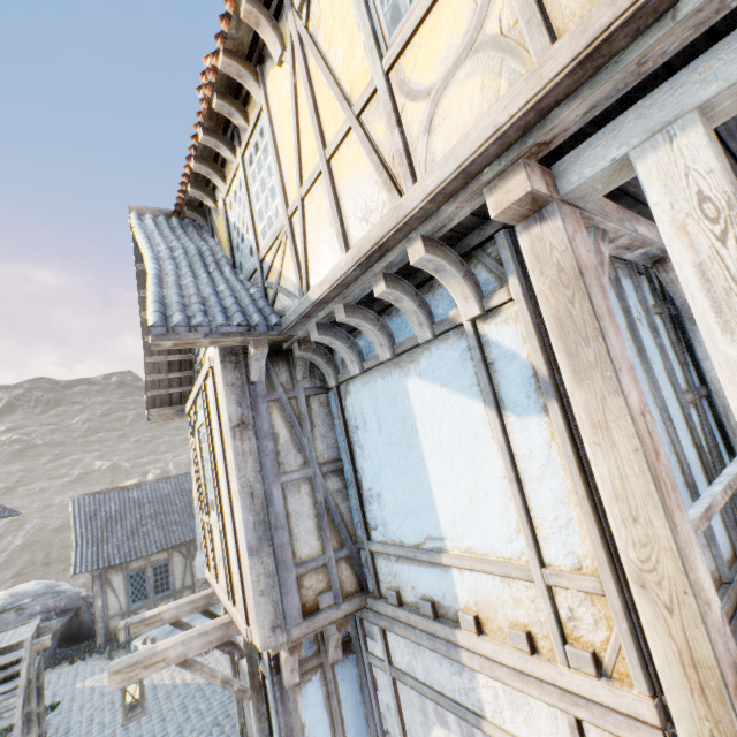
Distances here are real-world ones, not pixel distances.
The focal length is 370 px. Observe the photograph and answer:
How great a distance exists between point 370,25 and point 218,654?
626 inches

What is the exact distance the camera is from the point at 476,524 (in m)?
2.79

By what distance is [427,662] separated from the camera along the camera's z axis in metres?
3.31

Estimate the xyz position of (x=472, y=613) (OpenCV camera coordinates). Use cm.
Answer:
(81, 189, 285)

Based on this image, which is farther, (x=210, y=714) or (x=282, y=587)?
(x=210, y=714)

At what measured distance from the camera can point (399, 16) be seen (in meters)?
2.30

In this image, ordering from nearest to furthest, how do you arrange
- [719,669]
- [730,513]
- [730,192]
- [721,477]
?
[730,192], [719,669], [721,477], [730,513]

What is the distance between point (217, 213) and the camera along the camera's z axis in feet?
18.3

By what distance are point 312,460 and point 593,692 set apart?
2.86m

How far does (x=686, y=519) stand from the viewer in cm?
179

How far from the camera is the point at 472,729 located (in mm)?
2936

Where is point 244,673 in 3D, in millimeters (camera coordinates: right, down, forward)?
(-1660, 4084, 4941)

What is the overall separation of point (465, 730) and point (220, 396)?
3740 mm

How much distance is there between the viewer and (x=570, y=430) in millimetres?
2180

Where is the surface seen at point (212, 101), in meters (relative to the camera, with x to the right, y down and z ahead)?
(-1.83, -3.13, 4.33)

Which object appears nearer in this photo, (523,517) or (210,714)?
(523,517)

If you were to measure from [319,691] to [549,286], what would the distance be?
4.74 meters

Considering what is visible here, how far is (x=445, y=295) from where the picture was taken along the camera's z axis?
9.50 ft

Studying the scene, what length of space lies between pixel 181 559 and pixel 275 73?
19.1 metres

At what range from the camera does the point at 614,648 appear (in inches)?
81.4

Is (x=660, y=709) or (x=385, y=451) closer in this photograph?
(x=660, y=709)

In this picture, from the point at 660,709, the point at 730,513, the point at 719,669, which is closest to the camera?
the point at 719,669

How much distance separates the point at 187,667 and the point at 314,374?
3.58m
